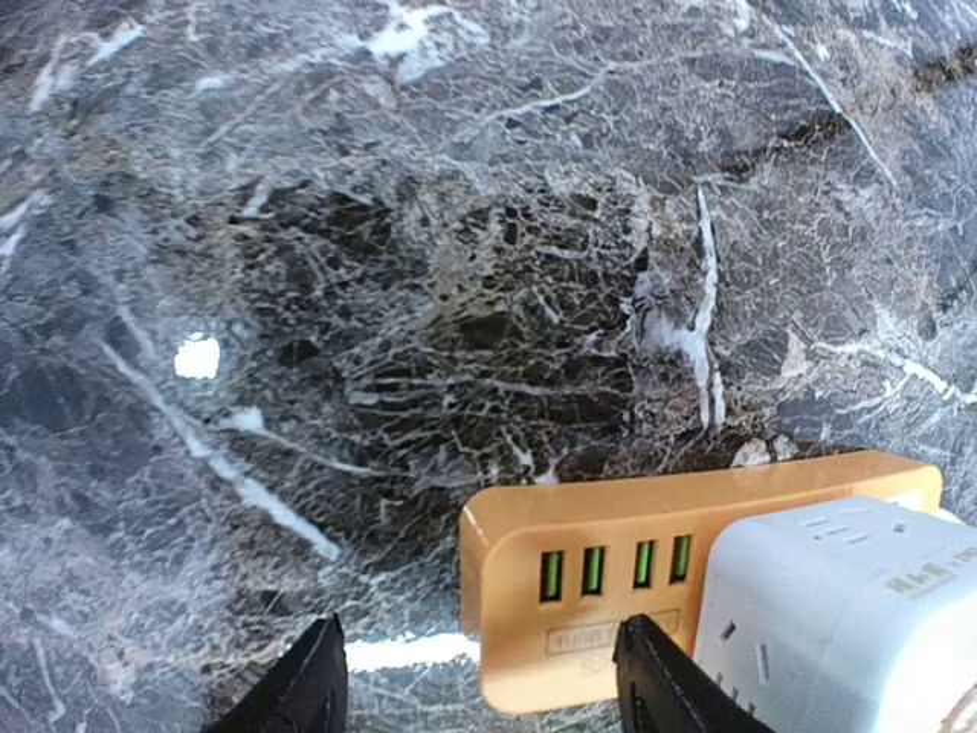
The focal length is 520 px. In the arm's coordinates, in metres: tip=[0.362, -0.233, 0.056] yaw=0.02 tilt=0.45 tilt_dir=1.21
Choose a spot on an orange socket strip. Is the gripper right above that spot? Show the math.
Orange socket strip: at (565, 561)
Going straight down, the gripper lands at: (480, 626)
Offset right in the picture ~ 0.017 m
Offset up in the picture ~ 0.014 m
Picture right, in the arm's axes = (cos(yaw), sin(yaw)) = (cos(0.02), sin(0.02)) = (1.000, 0.020)
Picture up, in the arm's axes = (-sin(yaw), cos(yaw)) = (-0.020, 1.000)
Move = offset right * picture right + offset up * picture up = 0.017 * (1.000, 0.020) + 0.014 * (-0.020, 1.000) = (0.017, 0.014) m
New position = tip + move = (0.362, -0.233) + (0.017, 0.014) = (0.379, -0.219) m
Length of the move = sqrt(0.017**2 + 0.014**2) = 0.022 m
Lined up (within 0.02 m)? 0.022 >= 0.02, so no
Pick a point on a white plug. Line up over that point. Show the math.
White plug: at (840, 617)
Going straight down, the gripper lands at: (480, 626)
Offset right in the picture ~ 0.050 m
Offset up in the picture ~ 0.013 m
Picture right, in the arm's axes = (cos(yaw), sin(yaw)) = (cos(0.02), sin(0.02)) = (1.000, 0.020)
Picture up, in the arm's axes = (-sin(yaw), cos(yaw)) = (-0.020, 1.000)
Move = offset right * picture right + offset up * picture up = 0.050 * (1.000, 0.020) + 0.013 * (-0.020, 1.000) = (0.050, 0.014) m
New position = tip + move = (0.362, -0.233) + (0.050, 0.014) = (0.412, -0.219) m
Length of the move = sqrt(0.050**2 + 0.014**2) = 0.052 m
Lined up to begin with (within 0.02 m)? 0.052 >= 0.02, so no
